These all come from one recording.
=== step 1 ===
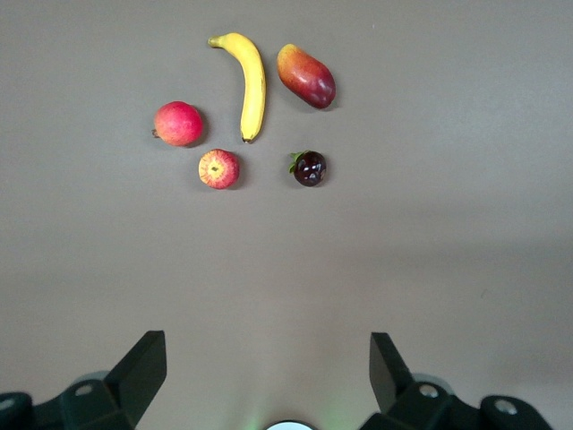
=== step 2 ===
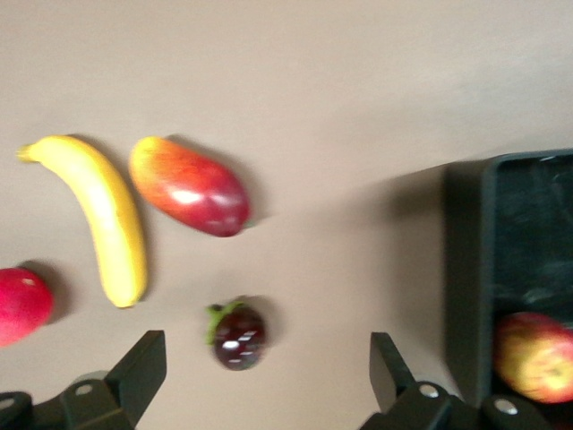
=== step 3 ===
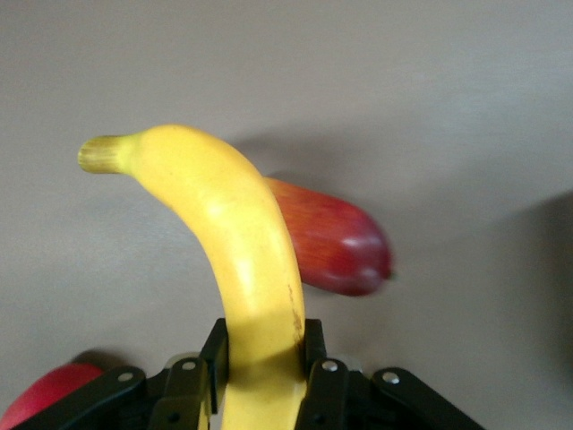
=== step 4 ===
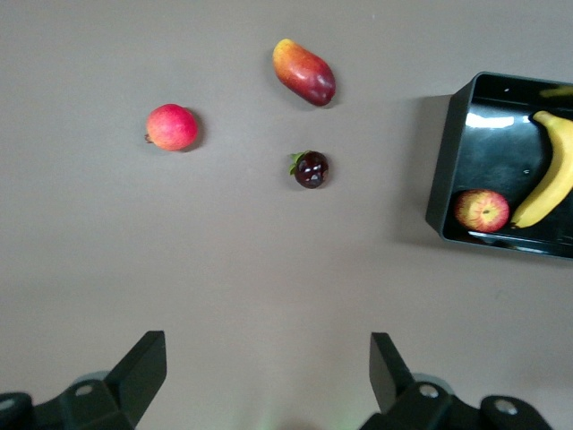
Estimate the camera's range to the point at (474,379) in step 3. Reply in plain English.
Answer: The point at (474,379) in step 3 sits about 29.0 centimetres away.
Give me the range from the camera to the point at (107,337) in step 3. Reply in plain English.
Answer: Looks like 29.2 centimetres.
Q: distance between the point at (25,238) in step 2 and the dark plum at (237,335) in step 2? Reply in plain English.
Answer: About 25.8 centimetres apart.
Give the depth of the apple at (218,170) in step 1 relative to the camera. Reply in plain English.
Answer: It's 58.7 centimetres away.
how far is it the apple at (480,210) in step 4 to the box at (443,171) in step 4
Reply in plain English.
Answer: It comes to 8.4 centimetres.
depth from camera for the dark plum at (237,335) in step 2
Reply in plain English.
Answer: About 32.4 centimetres.
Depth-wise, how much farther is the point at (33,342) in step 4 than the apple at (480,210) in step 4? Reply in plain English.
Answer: Roughly 16.9 centimetres.
